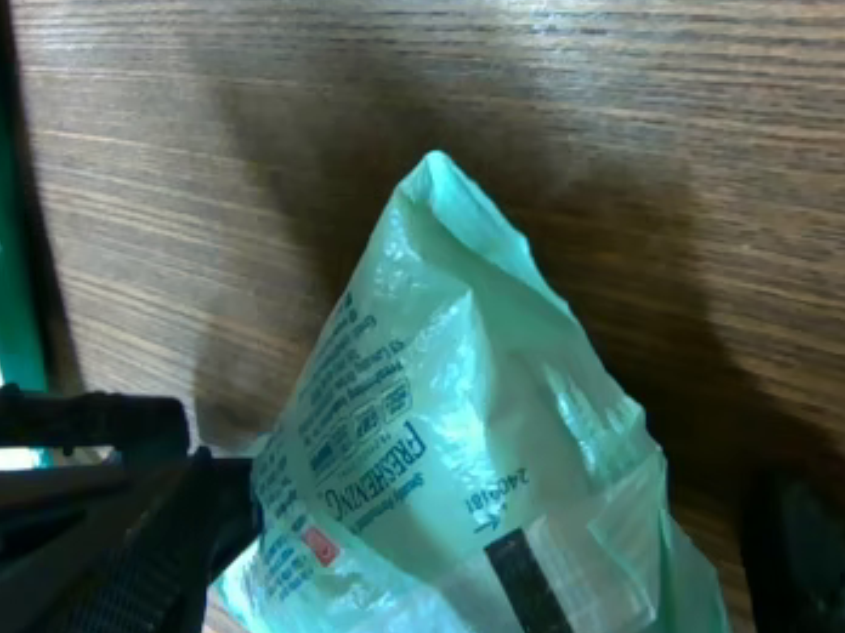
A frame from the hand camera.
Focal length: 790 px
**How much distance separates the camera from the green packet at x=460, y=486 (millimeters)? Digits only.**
82

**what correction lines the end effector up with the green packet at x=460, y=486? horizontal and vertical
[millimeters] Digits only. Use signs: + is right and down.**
[-2, -10]

